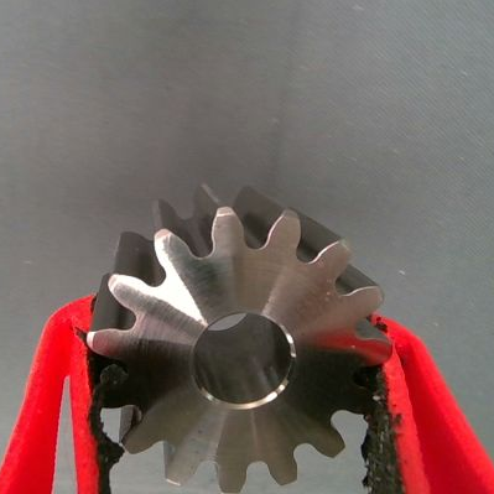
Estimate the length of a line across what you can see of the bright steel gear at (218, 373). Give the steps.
Real size ≈ 3.9 cm
Edges: (166, 453), (298, 255)
Size in the image = √((298 − 166)² + (453 − 255)²) = 238 px
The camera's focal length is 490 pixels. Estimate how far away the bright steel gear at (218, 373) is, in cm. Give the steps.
Depth = focal length × real size / size in the image = 490 × 3.9 / 238 = 8.0 cm
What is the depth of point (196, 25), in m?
0.159
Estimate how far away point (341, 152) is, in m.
0.177
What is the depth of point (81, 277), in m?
0.205
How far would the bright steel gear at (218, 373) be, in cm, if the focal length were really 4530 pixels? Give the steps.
Depth = focal length × real size / size in the image = 4530 × 3.9 / 238 = 74.2 cm
